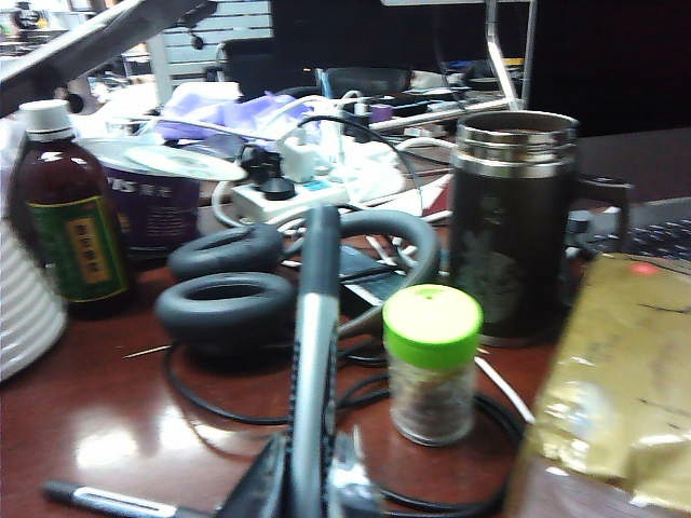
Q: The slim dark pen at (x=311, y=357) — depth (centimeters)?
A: 10 cm, roughly.
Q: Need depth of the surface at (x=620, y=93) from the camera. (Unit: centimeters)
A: Approximately 37 cm.
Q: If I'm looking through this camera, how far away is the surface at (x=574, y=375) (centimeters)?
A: 20 cm, roughly.
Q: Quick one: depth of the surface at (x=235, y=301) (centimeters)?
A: It's about 33 cm away.
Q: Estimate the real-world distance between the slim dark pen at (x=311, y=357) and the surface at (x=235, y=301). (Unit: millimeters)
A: Around 243 mm.
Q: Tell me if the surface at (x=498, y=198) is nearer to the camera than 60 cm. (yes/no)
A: yes
